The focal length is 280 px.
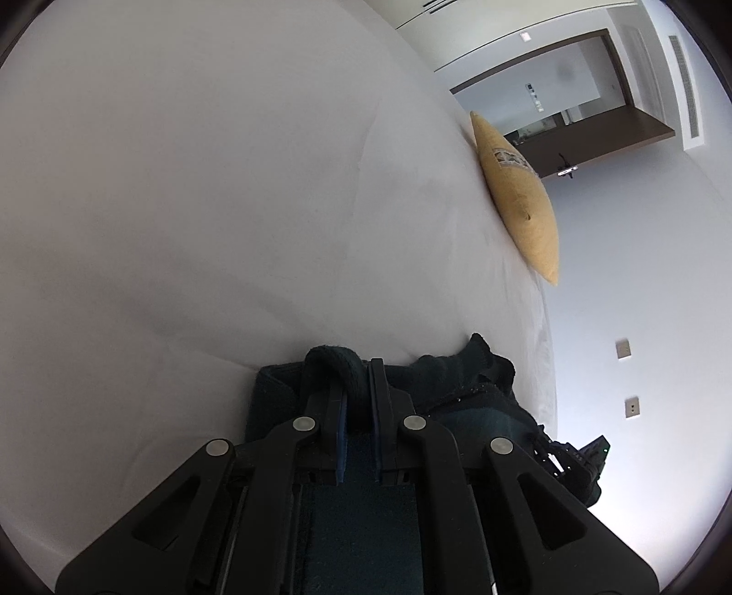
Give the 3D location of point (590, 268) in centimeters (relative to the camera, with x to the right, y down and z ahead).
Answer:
(169.1, -18.7, 154.4)

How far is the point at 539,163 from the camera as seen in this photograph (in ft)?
7.008

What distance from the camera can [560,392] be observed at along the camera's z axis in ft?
4.566

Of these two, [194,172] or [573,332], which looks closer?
[194,172]

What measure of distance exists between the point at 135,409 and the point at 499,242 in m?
0.546

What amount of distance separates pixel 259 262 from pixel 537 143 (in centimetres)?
329.2

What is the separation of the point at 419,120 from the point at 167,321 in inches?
15.88

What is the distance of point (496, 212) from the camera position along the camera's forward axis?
0.568m

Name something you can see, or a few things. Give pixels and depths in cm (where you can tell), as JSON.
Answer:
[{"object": "dark green knitted garment", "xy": [458, 366]}, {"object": "white bed sheet", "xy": [183, 183], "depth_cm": 10.1}, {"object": "yellow cushion", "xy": [517, 197], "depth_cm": 51.3}]

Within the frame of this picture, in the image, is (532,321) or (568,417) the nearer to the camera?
(532,321)

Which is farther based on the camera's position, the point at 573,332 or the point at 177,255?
the point at 573,332

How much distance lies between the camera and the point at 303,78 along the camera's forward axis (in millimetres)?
178

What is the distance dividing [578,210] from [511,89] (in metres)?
1.730

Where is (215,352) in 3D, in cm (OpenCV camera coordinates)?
(-5.9, 2.4, 10.4)

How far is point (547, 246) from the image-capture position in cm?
54.4

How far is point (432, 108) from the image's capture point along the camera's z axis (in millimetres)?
444

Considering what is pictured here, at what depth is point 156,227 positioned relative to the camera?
0.090 m

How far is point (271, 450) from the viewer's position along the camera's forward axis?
0.063 m
